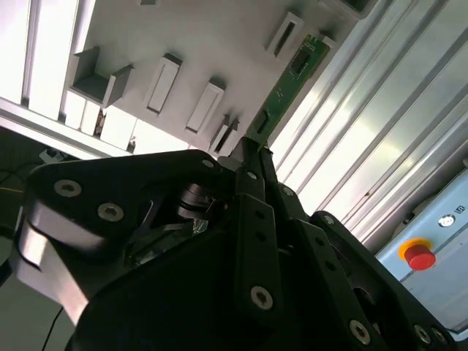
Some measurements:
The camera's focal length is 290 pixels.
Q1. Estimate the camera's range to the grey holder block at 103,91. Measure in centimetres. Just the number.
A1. 27.3

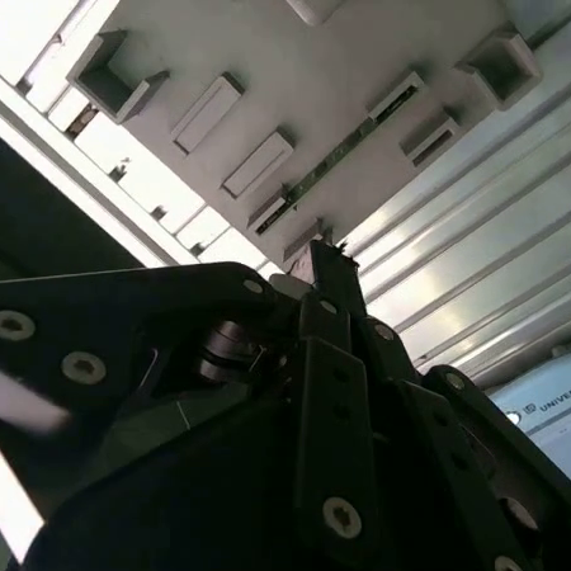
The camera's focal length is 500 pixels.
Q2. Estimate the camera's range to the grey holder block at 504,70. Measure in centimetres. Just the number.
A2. 29.3

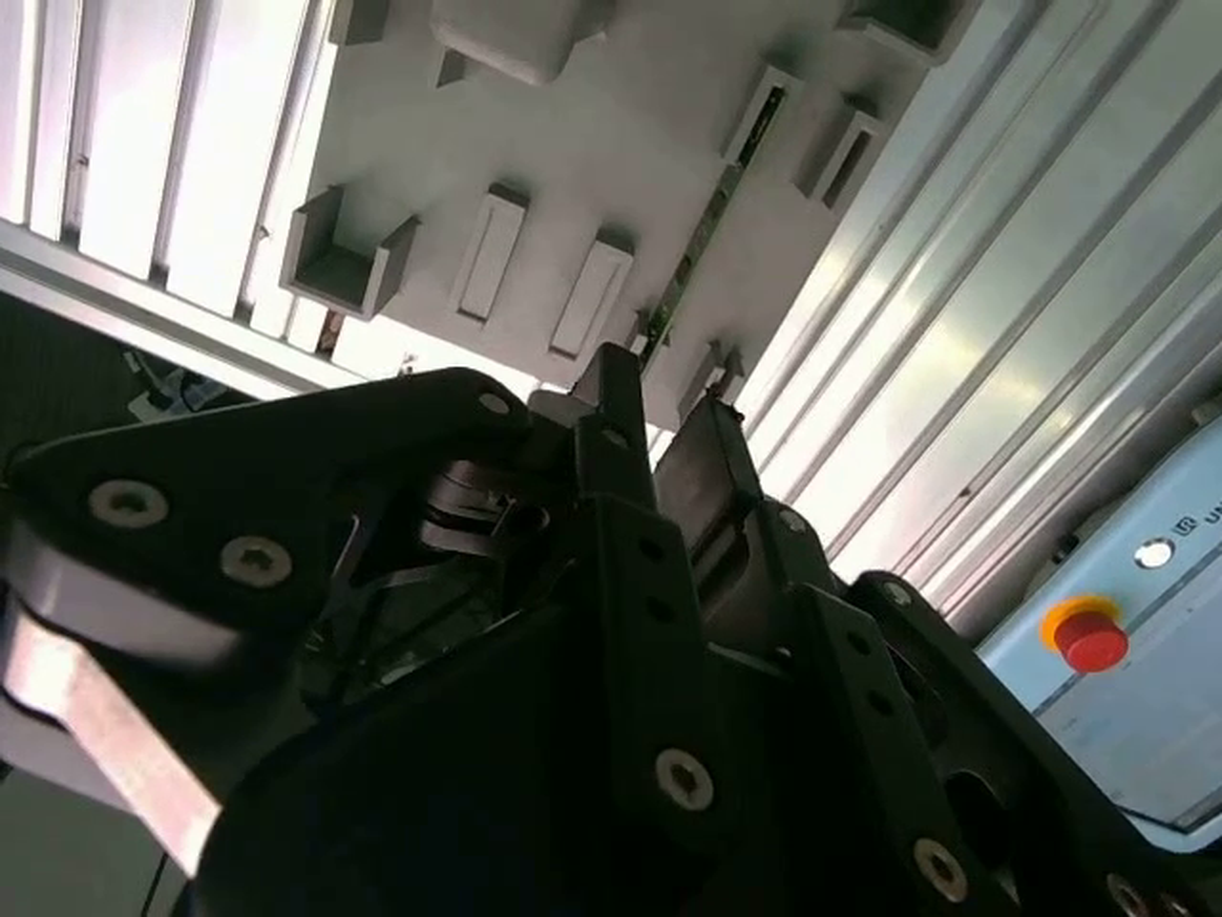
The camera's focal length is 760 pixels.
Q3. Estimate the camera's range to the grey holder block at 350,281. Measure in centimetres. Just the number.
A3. 31.0

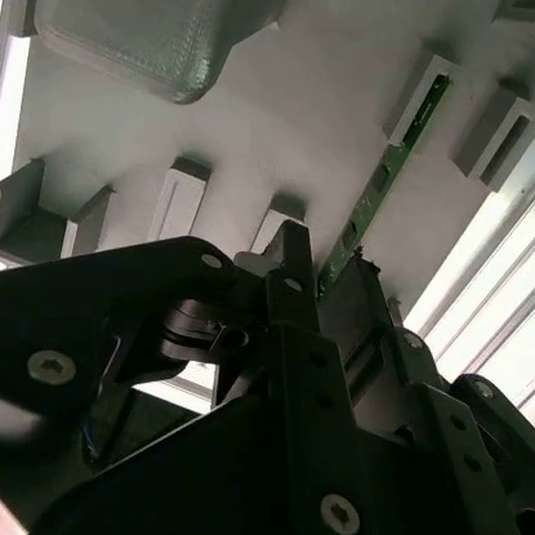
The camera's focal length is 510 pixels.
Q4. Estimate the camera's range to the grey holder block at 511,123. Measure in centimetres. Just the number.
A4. 19.4

